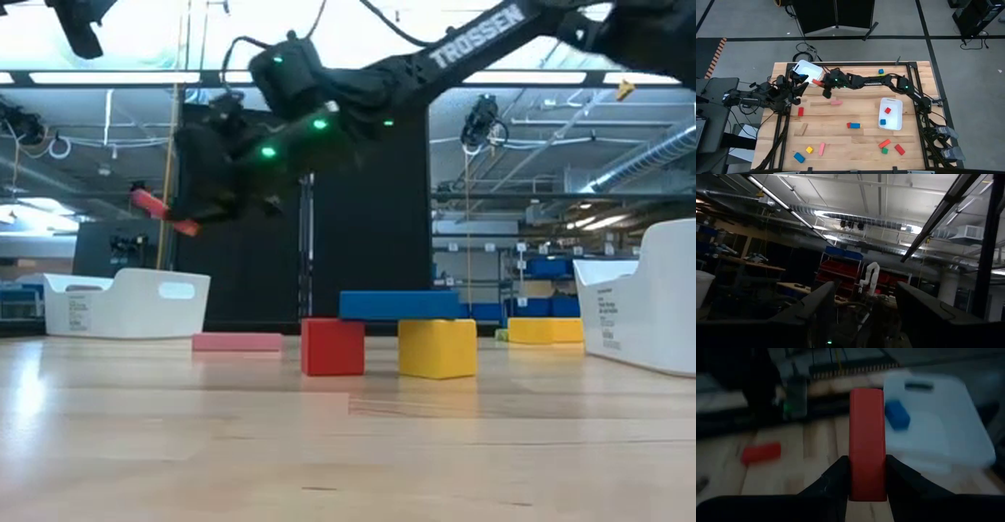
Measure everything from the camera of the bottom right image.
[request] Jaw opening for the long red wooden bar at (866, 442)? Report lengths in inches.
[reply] 0.9
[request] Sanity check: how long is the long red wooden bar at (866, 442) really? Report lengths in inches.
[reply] 2.8
